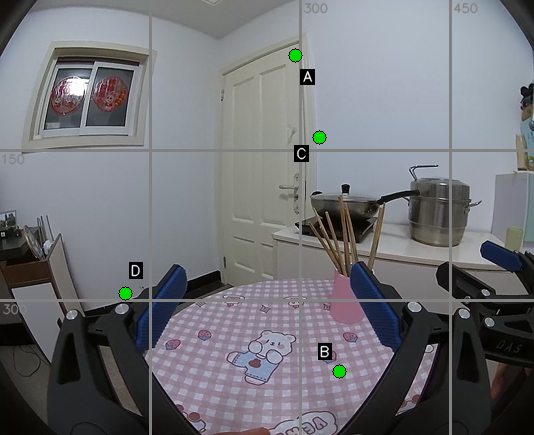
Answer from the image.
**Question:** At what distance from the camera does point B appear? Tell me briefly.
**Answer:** Roughly 8.9 inches.

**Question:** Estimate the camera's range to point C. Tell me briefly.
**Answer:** It's roughly 45.9 inches from the lens.

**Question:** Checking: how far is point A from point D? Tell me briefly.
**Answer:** roughly 84.7 inches

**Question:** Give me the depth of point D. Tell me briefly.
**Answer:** It's roughly 47.4 inches from the lens.

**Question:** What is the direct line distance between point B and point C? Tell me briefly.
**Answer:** Approximately 45.9 inches.

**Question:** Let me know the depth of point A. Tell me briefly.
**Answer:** 45.9 inches from the camera.

